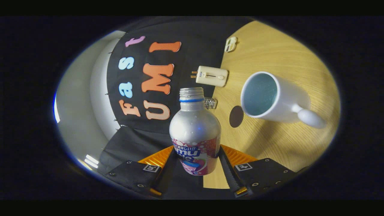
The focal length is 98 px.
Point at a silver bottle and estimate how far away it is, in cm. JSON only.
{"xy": [195, 132], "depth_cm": 9.9}
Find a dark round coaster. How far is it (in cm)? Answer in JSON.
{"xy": [236, 116], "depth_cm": 35.3}
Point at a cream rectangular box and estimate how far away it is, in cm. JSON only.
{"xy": [212, 76], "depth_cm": 46.9}
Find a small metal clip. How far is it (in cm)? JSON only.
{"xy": [210, 103], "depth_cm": 64.2}
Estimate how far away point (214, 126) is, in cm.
10.7
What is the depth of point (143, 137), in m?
1.192
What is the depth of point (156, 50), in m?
0.649
